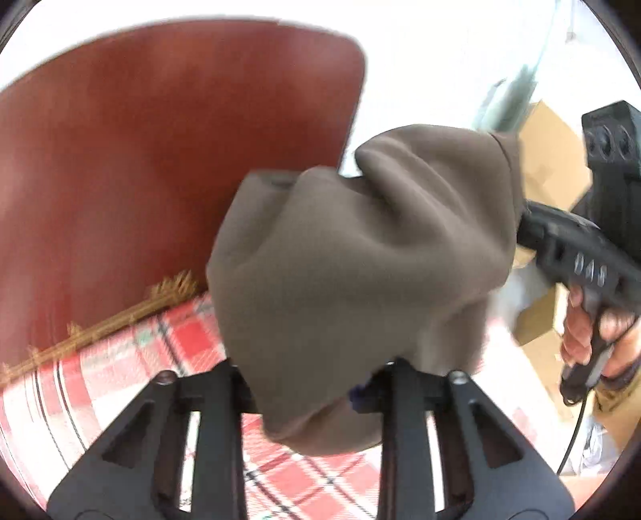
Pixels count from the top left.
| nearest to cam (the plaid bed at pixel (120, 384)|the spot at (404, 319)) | spot at (404, 319) |
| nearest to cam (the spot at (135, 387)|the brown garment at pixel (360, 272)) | brown garment at pixel (360, 272) |
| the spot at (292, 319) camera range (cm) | 8 |
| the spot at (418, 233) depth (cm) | 8 |
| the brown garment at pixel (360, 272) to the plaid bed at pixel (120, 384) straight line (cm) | 24 |
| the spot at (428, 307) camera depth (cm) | 8 |
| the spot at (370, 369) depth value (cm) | 8 |
